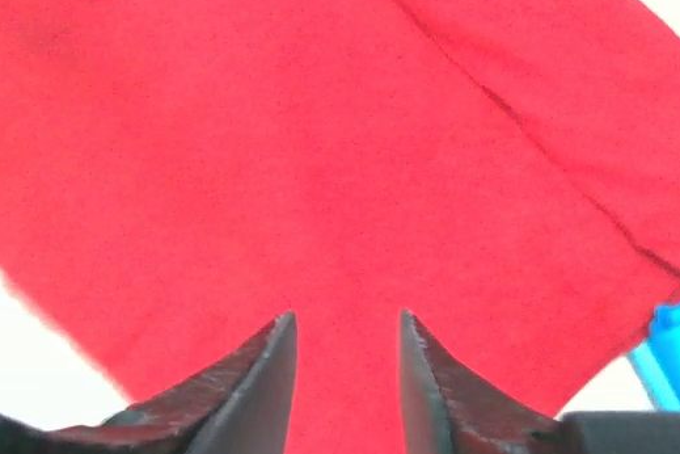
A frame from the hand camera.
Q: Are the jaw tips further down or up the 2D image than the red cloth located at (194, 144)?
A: The jaw tips are further down in the 2D image.
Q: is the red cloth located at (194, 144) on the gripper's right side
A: no
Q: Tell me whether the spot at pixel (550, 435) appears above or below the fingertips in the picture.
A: In the picture, the spot at pixel (550, 435) is below the fingertips.
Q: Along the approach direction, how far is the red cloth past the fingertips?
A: 6.5 in or so.
